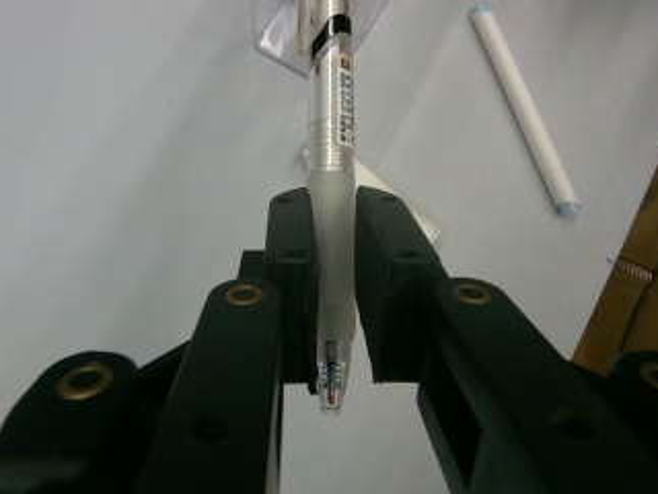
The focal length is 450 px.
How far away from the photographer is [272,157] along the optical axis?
0.276m

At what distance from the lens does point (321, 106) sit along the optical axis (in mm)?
111

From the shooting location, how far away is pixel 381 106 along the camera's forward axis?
289 millimetres

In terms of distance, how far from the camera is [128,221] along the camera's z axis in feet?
0.855

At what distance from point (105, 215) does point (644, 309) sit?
342 millimetres

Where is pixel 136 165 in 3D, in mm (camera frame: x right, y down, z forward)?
(-118, -50, 266)

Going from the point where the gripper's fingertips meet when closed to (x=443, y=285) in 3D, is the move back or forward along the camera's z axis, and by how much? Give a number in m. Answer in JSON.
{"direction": "back", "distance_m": 0.026}

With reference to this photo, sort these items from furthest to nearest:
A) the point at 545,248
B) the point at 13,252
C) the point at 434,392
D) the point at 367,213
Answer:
the point at 545,248 > the point at 13,252 > the point at 367,213 > the point at 434,392

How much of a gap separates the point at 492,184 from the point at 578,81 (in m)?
0.097

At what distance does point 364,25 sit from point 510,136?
120mm

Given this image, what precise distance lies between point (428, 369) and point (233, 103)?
0.238 meters

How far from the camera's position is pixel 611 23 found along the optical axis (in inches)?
12.44

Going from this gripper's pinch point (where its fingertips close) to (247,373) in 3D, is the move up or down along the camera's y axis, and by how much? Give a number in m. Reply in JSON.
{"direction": "down", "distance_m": 0.022}

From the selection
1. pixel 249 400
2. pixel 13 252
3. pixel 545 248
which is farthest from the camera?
pixel 545 248

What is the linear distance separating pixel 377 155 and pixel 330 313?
0.641ft

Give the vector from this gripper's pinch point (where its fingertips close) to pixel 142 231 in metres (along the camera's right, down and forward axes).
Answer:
(-0.110, -0.005, 0.153)

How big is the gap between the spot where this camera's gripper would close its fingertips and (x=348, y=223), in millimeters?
7

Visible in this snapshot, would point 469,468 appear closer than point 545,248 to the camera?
Yes

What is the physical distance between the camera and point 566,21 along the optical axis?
12.31 inches

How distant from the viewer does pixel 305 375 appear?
8.8cm

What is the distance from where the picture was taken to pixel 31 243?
25.2 centimetres

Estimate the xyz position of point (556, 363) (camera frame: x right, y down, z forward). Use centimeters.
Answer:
(3.1, 1.6, 6.4)

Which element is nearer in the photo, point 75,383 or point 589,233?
point 75,383

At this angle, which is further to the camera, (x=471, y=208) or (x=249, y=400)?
(x=471, y=208)

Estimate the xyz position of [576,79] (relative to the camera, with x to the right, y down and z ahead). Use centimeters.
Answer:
(16.5, -11.2, 30.7)

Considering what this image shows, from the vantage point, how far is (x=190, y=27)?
283 mm

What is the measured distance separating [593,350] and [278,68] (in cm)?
28.5
